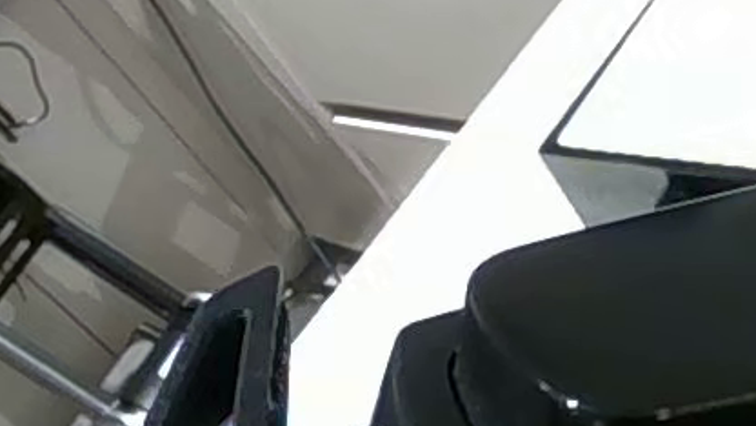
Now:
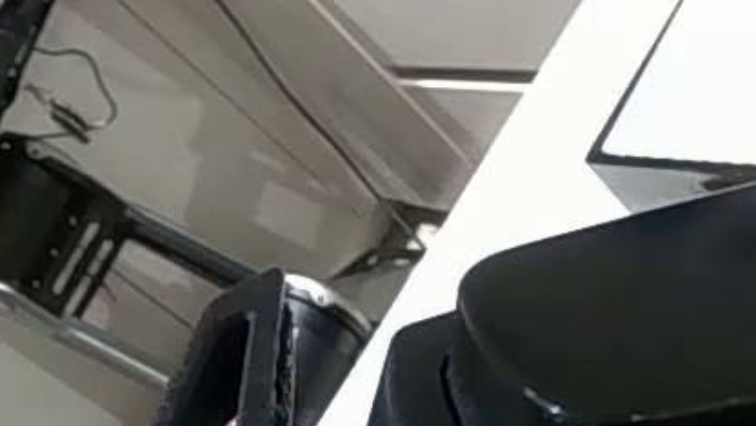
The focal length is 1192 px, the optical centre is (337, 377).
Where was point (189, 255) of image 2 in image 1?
[106, 264]
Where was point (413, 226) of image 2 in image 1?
[331, 262]
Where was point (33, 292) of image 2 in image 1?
out of view
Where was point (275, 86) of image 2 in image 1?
[208, 109]
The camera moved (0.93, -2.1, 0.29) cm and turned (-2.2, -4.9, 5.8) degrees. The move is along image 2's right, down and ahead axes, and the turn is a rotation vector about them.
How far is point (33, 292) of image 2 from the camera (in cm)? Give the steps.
Same point in image 1: out of view, so can't triangulate
Estimated depth ≈ 129.5 cm
